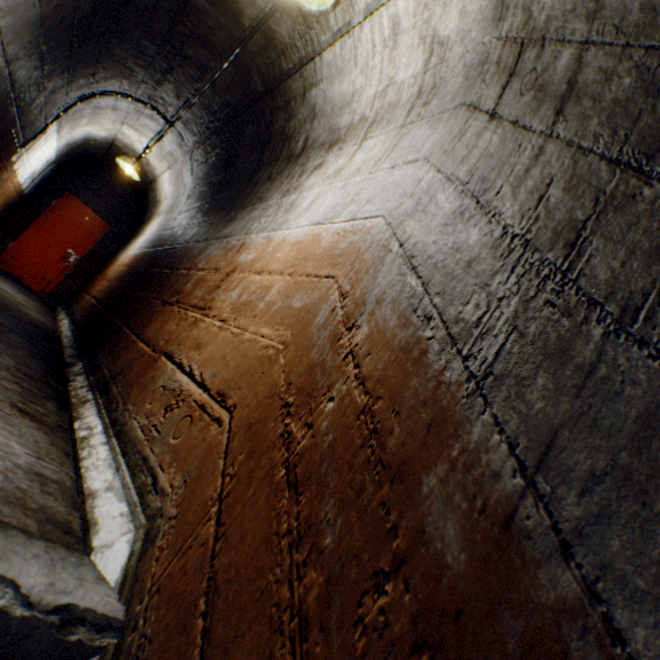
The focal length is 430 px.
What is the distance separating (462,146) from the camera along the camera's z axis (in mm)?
1694

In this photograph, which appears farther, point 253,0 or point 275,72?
point 275,72

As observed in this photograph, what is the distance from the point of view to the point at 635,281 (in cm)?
82

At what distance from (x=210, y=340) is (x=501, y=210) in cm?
146

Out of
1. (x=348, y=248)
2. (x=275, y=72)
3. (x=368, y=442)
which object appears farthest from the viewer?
(x=275, y=72)

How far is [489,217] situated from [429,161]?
0.66m

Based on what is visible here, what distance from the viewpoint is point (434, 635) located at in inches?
25.2

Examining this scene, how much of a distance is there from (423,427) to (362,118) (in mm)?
2357

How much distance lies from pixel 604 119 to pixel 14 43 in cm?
361

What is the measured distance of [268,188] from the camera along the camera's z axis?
137 inches

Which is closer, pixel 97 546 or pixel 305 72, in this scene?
pixel 97 546

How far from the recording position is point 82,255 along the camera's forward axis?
9614 millimetres

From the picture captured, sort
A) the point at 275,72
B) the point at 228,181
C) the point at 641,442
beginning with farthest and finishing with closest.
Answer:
the point at 228,181
the point at 275,72
the point at 641,442

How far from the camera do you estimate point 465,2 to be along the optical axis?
2.13 m

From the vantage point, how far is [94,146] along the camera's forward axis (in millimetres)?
8050

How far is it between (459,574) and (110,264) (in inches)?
353

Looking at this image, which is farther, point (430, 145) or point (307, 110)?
point (307, 110)

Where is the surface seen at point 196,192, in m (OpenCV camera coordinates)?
(-1.77, -1.82, 5.89)

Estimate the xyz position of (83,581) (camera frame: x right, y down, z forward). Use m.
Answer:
(-0.69, 0.71, 1.18)

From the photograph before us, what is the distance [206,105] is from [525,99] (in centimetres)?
434

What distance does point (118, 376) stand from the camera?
2833 millimetres

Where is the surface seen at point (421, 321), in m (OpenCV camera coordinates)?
(0.25, -0.02, 1.17)

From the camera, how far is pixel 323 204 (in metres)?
2.36
